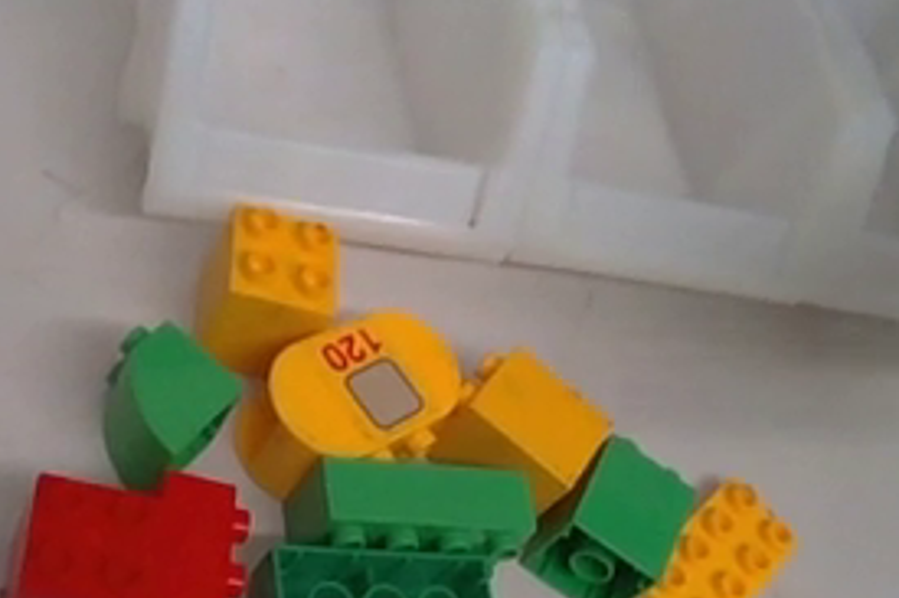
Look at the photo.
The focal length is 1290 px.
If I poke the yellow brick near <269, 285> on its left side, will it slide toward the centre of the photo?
yes
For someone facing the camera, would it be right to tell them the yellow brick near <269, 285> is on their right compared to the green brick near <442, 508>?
yes
